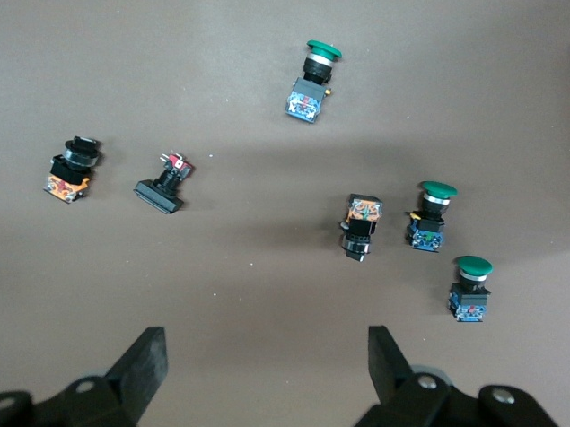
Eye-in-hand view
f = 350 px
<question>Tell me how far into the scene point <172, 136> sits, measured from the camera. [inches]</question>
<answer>Looks like 16.0 inches.</answer>
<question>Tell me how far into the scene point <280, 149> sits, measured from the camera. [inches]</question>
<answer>Looks like 16.0 inches.</answer>
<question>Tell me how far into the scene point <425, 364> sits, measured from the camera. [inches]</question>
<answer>Looks like 19.0 inches.</answer>
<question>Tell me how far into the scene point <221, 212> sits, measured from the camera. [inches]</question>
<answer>Looks like 16.9 inches.</answer>
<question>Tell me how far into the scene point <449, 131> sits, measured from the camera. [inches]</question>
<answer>Looks like 15.4 inches.</answer>
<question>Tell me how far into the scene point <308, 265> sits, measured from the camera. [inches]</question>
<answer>Looks like 17.6 inches.</answer>
